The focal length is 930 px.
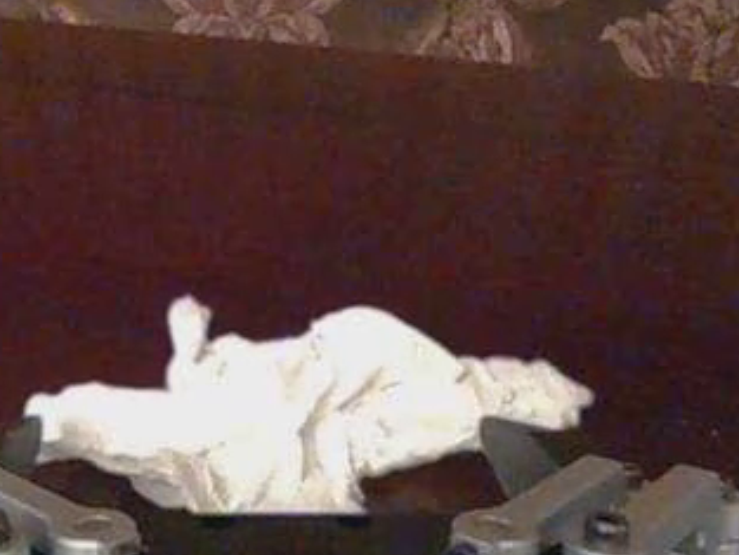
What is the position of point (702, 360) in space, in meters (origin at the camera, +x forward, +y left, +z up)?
(0.284, -0.094, -0.023)

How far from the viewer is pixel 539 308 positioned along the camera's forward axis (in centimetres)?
29.8

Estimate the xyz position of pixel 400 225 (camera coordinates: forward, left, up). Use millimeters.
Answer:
(330, -10, 19)

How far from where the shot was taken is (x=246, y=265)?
30.4 cm

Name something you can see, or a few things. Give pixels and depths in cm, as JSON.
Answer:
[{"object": "white tissue", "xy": [303, 407], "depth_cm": 23.1}]

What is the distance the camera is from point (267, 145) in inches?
14.64

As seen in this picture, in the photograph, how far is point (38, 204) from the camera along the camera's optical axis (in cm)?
32.4

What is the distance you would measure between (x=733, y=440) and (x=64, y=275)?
7.83 inches

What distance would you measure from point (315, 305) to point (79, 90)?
183mm

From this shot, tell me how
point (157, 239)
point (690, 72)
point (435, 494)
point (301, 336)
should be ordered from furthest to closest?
point (690, 72) > point (157, 239) > point (301, 336) > point (435, 494)

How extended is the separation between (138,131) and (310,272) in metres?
0.120

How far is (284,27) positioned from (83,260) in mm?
1110

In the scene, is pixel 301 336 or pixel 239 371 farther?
pixel 301 336

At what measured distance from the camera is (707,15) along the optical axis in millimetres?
1253

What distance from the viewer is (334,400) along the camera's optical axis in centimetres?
23.7

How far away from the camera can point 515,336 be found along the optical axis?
0.935ft

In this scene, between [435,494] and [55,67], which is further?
[55,67]

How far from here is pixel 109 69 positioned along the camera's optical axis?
1.382 feet
